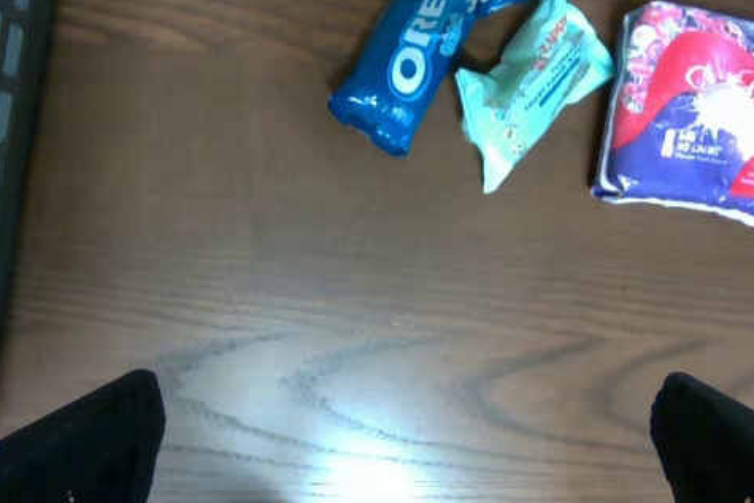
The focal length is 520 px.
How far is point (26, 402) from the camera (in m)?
0.32
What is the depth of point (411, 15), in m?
0.32
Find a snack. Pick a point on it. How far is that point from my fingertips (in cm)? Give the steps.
Where the fingertips would meet: at (401, 400), depth ≈ 9.5 cm
Snack: at (554, 65), depth ≈ 31.6 cm
Ahead = object depth - fingertip depth = 31.6 - 9.5 = 22.1 cm
Right of the fingertips ≈ 9.2 cm
Down from the fingertips ≈ -12.7 cm
Distance = √(ahead² + right² + down²) = √(22.1² + 9.2² + (-12.7)²) = 27.1 cm
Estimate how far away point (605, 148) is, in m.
0.33
